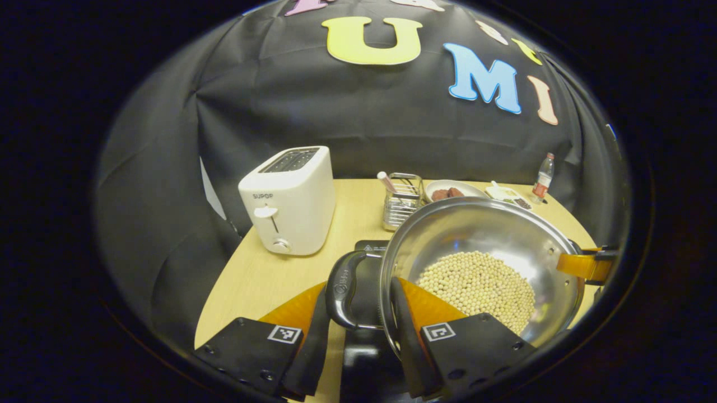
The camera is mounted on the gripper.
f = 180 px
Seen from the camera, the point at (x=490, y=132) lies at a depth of 0.514 meters.
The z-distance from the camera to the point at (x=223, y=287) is 0.245 meters.
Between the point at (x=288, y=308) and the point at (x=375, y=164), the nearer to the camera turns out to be the point at (x=288, y=308).
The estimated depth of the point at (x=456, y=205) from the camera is 0.219 meters.
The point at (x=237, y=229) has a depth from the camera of 0.747 meters.
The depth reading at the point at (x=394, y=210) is 0.393 meters.
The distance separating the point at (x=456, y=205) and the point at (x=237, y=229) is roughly 0.923 meters.
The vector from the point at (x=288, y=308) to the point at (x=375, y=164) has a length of 0.588 meters.
